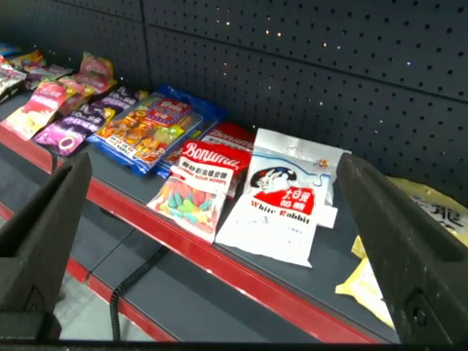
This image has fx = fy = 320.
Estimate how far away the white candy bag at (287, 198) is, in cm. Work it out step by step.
Actual span ≈ 14.1 cm
Opposite edges: (245, 185), (335, 213)
Apparent span = √((335 - 245)² + (213 - 185)²) = 94 px
Depth = focal length × actual span / apparent span = 320 × 14.1 / 94 = 48.0 cm
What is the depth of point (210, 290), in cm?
84.2
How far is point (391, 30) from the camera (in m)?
0.449
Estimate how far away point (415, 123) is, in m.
0.501
